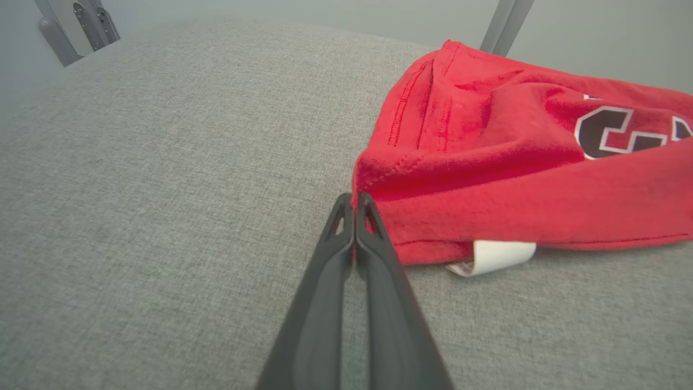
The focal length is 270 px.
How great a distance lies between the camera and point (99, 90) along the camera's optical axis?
0.195 metres

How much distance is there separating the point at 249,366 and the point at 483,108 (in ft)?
0.659

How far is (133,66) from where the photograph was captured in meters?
0.222

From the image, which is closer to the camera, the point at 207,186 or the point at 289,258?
the point at 289,258

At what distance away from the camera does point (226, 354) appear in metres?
0.096

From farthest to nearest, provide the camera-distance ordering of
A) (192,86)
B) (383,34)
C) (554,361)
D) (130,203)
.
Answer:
1. (383,34)
2. (192,86)
3. (130,203)
4. (554,361)

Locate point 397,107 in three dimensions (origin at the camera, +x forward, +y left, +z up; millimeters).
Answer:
(192, -38, 58)

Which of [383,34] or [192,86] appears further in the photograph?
[383,34]

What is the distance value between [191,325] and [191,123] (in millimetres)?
127

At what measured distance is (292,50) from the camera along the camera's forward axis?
0.842 ft

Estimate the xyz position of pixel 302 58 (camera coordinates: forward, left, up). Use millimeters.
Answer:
(244, 40, 120)

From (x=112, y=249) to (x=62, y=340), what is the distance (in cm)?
3.8

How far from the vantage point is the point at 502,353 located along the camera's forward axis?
0.336 feet

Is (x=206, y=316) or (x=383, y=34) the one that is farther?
(x=383, y=34)

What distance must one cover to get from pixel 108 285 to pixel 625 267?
0.792ft

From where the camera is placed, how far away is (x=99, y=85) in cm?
20.0

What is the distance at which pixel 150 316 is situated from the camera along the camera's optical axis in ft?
0.332

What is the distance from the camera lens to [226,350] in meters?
0.097

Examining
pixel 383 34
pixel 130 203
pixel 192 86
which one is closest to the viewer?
pixel 130 203

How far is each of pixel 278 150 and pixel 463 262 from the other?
117mm

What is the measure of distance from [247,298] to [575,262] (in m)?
0.155

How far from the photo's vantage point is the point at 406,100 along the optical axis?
19.6cm

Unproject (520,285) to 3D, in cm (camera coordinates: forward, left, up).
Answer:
(11.9, -8.0, -4.4)
